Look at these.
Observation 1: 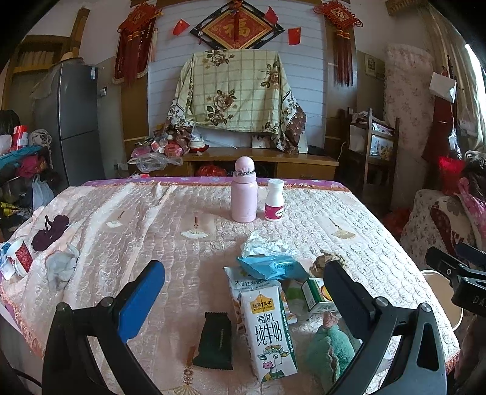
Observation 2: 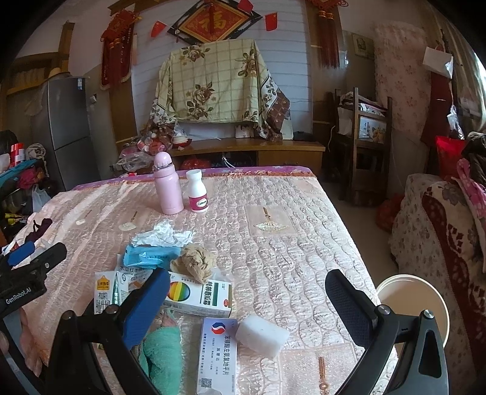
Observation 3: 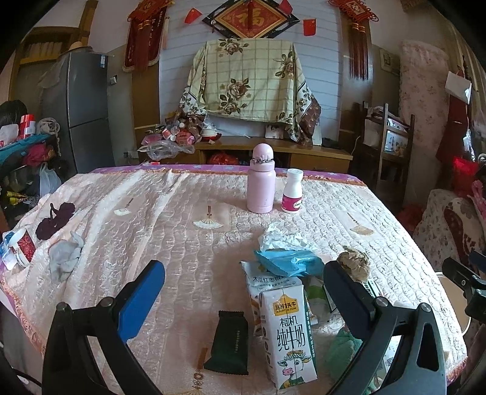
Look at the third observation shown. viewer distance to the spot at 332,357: 15.4cm
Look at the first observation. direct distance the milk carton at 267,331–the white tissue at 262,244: 19.7cm
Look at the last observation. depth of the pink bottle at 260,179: 42.2cm
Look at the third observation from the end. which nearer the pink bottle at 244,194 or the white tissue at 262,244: The white tissue
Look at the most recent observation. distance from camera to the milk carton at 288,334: 15.4cm
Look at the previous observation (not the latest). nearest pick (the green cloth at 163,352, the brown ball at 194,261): The green cloth
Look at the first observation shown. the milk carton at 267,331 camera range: 17.5cm
